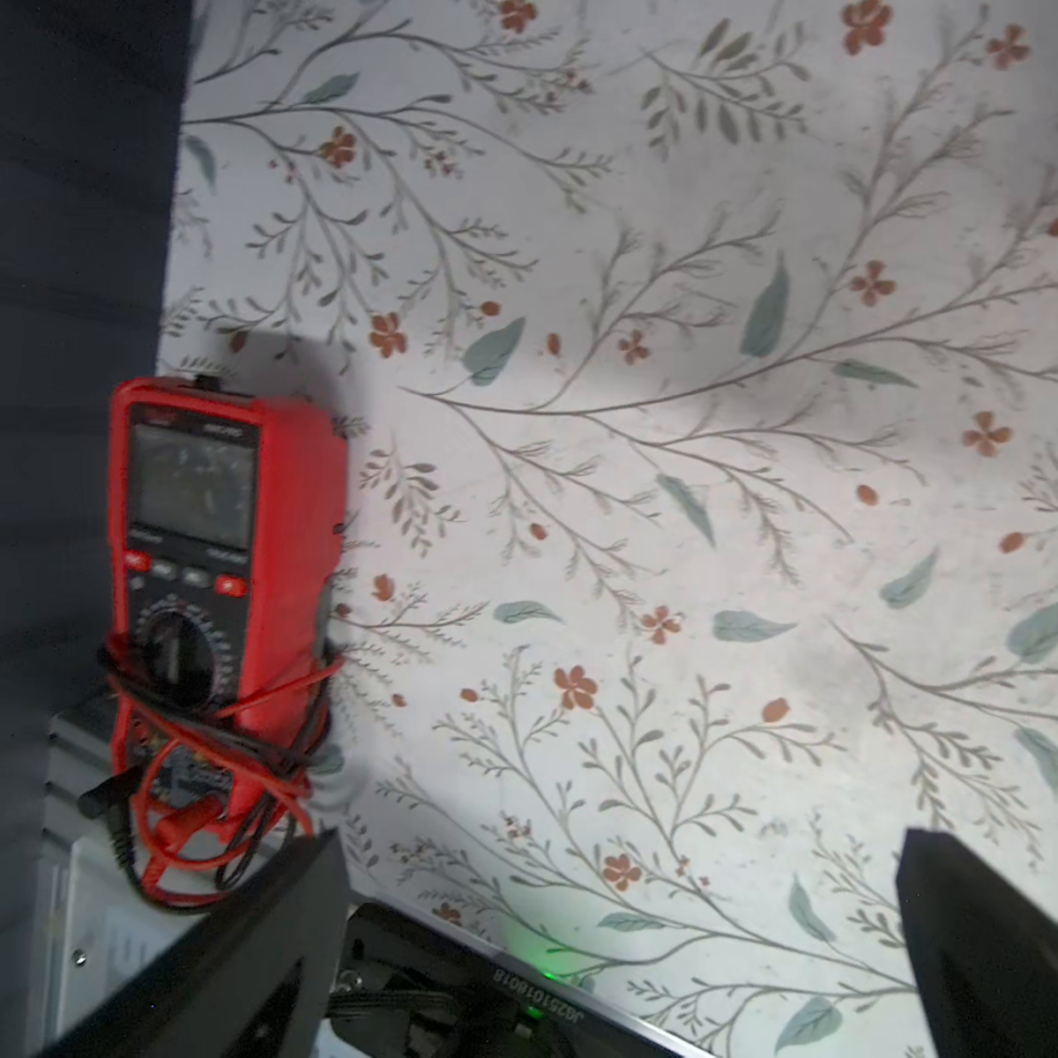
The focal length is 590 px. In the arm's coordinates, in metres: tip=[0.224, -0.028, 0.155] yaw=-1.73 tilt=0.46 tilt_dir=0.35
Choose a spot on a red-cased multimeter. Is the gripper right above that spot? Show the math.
Red-cased multimeter: at (229, 468)
Going straight down, the gripper lands at: (701, 635)
Gap right in the picture ≈ -0.173 m
Gap up in the picture ≈ 0.063 m
Picture right, in the arm's axes = (cos(yaw), sin(yaw)) = (cos(-1.73), sin(-1.73)) = (-0.159, -0.987)
Picture up, in the arm's axes = (-sin(yaw), cos(yaw)) = (0.987, -0.159)
Move = gap right × picture right + gap up × picture up = -0.173 × (-0.159, -0.987) + 0.063 × (0.987, -0.159) = (0.090, 0.161) m
Target = tip + move = (0.224, -0.028) + (0.090, 0.161) = (0.314, 0.133) m
Distance to move = √(0.090² + 0.161²) = 0.184 m
Lined up (within 0.02 m)? 0.184 ≥ 0.02, so no
